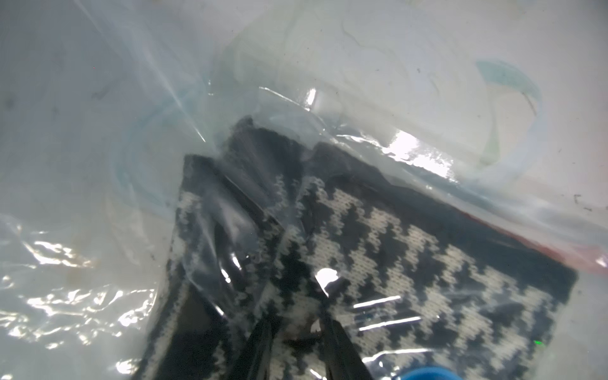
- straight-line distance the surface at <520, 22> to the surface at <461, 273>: 16.6 cm
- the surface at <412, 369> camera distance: 10.2 cm
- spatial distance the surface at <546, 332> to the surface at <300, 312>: 11.9 cm
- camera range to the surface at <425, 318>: 10.2 cm
